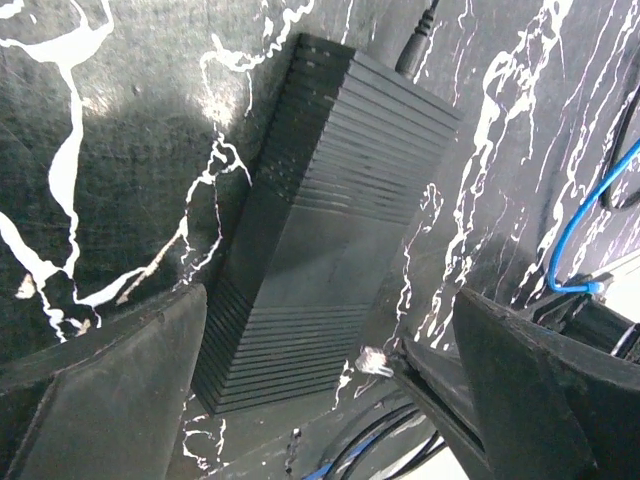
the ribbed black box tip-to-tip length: 14cm
